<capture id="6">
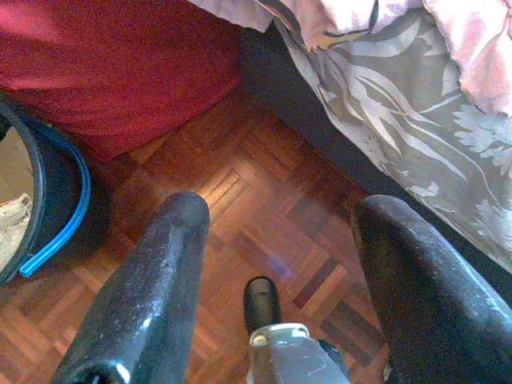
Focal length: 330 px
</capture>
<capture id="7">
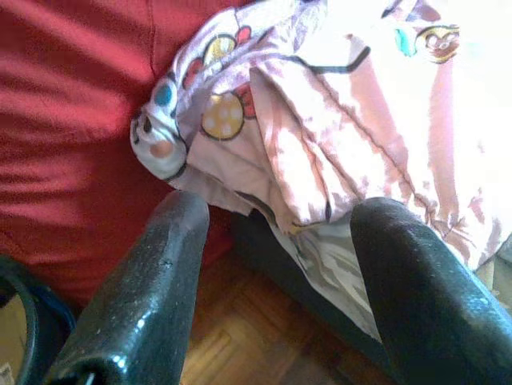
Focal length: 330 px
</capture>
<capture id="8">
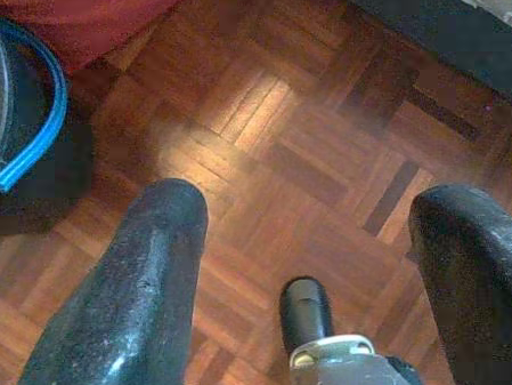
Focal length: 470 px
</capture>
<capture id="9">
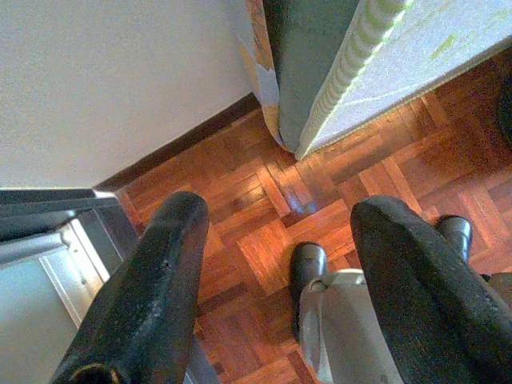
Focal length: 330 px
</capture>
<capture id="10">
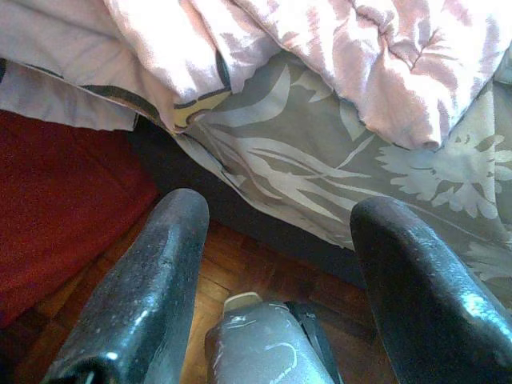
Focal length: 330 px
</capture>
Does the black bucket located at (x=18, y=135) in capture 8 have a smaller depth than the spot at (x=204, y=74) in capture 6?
yes
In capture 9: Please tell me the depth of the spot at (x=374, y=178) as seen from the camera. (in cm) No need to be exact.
66 cm
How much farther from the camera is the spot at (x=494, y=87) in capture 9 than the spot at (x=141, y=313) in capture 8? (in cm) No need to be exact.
57 cm
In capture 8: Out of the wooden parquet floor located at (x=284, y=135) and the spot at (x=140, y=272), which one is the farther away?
the wooden parquet floor located at (x=284, y=135)
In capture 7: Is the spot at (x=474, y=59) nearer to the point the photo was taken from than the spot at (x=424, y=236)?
no
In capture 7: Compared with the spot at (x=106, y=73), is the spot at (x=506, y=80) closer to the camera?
no
